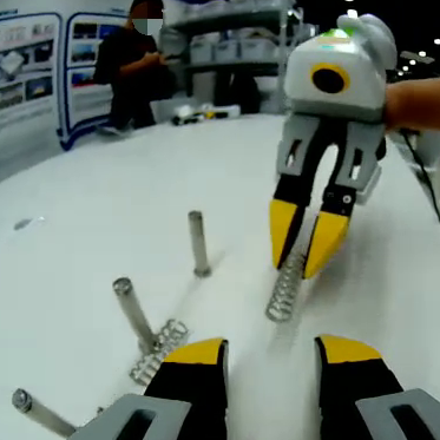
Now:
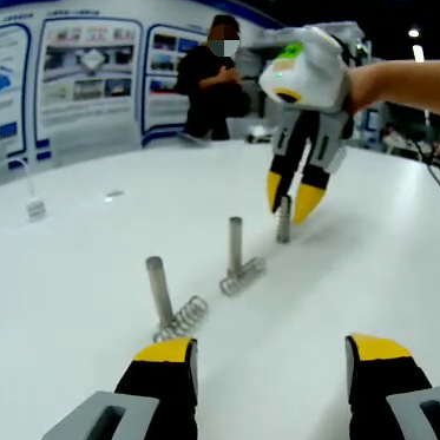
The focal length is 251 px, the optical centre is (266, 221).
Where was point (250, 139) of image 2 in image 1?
[176, 121]
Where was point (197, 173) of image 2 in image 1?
[113, 176]
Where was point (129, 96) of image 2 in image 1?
[51, 94]
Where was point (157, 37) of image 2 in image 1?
[77, 26]
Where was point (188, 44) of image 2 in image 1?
[109, 29]
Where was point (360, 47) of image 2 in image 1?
[292, 13]
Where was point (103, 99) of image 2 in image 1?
[25, 103]
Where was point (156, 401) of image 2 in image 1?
on the gripper
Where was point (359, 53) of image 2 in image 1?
[290, 19]
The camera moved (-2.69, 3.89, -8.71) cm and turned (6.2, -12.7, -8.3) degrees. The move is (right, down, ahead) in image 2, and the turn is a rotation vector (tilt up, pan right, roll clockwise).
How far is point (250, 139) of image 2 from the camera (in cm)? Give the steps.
Match in image 1: (176, 121)
Lens distortion: too large to triangulate
Estimated depth ≈ 127.2 cm
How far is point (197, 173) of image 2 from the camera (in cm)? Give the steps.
Match in image 1: (113, 176)
Lens distortion: too large to triangulate
Estimated depth ≈ 59.6 cm
